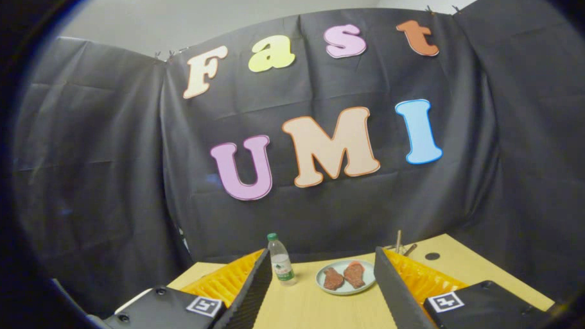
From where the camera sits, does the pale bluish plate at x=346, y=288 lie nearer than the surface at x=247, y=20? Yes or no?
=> yes
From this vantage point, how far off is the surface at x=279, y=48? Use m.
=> about 0.934 m
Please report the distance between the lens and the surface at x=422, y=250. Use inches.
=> about 26.1 in
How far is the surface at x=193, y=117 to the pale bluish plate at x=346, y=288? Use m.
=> about 1.133 m
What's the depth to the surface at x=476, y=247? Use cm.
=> about 69.1 cm
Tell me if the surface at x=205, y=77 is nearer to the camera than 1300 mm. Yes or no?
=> yes
